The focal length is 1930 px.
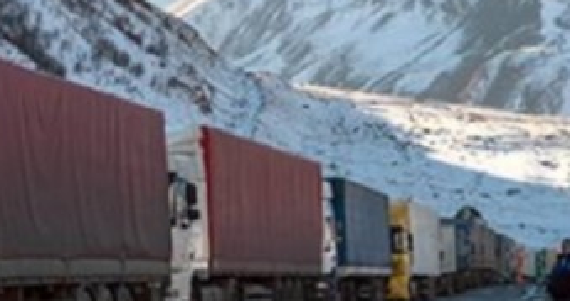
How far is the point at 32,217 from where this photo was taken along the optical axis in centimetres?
2379

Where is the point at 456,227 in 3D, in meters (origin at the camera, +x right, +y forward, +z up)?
(7.06, 79.95, -3.19)

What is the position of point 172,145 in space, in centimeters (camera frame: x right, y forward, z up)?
(-211, 3608, 9)

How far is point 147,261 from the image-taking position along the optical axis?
29753 millimetres

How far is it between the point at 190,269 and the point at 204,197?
5.12 feet

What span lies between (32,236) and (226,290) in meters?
13.4

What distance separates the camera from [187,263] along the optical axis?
112ft

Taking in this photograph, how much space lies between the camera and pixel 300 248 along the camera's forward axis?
44.7 meters

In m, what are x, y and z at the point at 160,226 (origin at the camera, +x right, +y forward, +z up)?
(-2.00, 31.04, -1.22)

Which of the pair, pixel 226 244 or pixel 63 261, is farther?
pixel 226 244

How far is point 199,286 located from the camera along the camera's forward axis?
35.1 metres

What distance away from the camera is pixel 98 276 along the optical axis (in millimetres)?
26688

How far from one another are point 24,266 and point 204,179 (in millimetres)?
12414

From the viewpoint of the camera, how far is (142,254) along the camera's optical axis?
29436 millimetres

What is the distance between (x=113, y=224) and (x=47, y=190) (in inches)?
130

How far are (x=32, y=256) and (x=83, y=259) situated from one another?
2308 mm

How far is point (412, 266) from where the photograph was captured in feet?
206

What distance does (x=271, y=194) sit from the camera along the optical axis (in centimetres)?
4145

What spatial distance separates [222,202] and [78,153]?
10.4 m
